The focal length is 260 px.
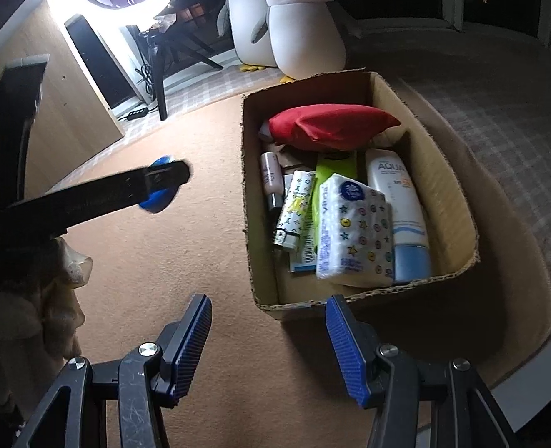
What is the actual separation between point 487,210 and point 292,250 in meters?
0.219

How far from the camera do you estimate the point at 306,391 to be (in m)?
0.177

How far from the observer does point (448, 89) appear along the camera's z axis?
320 millimetres

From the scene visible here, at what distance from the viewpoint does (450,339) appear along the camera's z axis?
16.5 centimetres

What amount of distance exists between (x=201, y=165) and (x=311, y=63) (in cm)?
22.6

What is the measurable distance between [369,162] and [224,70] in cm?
44.6

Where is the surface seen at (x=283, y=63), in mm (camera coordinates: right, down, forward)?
(14, -258, 355)

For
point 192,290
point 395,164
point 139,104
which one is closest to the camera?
point 395,164

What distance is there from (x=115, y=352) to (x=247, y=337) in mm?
170

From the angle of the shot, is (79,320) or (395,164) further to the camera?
(395,164)

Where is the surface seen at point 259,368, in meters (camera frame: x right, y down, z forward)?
(-0.013, 0.123, 0.196)

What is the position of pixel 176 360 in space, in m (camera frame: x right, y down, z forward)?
(-0.031, 0.043, 0.069)

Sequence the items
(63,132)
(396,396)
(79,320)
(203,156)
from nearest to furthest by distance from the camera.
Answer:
(396,396) → (79,320) → (203,156) → (63,132)

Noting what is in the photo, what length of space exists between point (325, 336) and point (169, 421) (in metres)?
0.176

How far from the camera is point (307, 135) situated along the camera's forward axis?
0.765 ft

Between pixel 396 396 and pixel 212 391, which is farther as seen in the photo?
pixel 212 391

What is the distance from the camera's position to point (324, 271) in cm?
16.3

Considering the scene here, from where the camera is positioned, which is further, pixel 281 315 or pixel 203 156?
pixel 203 156

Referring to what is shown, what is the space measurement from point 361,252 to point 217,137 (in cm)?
29.2

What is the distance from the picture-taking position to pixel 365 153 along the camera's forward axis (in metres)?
0.256

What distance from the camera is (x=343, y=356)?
0.084 metres

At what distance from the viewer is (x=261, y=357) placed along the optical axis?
0.658 ft

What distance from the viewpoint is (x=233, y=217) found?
28.3cm
